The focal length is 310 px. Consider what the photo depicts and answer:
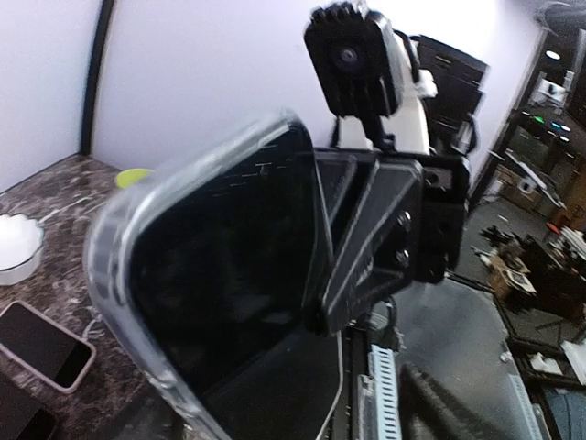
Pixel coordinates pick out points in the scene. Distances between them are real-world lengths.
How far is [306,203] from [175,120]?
2.371ft

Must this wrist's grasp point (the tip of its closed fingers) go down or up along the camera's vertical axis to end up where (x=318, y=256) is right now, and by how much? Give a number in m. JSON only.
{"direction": "up", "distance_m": 0.042}

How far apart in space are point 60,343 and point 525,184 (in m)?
1.019

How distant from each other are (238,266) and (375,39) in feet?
0.348

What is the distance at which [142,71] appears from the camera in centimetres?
66.9

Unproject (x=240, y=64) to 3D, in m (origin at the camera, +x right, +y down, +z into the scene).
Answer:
(-0.100, -0.347, 0.636)

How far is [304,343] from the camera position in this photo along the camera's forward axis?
0.107m

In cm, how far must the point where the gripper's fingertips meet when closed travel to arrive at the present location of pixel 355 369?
41.0

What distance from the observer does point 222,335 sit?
7.1 cm

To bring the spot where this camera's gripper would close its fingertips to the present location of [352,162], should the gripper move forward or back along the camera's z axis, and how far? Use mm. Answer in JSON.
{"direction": "forward", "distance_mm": 58}

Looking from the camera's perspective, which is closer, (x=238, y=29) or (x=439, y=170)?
(x=439, y=170)

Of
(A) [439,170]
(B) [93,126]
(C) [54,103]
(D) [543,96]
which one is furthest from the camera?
(B) [93,126]

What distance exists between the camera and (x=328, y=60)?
0.129 m

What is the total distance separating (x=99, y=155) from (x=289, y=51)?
606mm

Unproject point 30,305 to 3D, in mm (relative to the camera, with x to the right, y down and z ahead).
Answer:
(-359, 119, 330)

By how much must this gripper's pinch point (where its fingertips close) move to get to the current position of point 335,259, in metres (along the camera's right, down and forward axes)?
(0.017, -0.039, 0.026)

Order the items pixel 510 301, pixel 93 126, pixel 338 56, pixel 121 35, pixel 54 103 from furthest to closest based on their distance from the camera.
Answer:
1. pixel 510 301
2. pixel 93 126
3. pixel 121 35
4. pixel 54 103
5. pixel 338 56

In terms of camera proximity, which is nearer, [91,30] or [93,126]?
[91,30]

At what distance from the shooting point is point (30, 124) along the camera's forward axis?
1.717ft

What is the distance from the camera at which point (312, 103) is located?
2.144 ft

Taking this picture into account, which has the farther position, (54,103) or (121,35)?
(121,35)

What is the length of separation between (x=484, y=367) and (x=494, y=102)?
22.96 inches

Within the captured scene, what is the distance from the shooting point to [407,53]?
0.121 metres

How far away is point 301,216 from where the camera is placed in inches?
3.69

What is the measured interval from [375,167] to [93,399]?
37.5 centimetres

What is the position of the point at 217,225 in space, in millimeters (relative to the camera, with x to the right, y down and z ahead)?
(-15, 1, 66)

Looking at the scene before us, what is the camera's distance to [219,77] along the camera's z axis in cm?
65.5
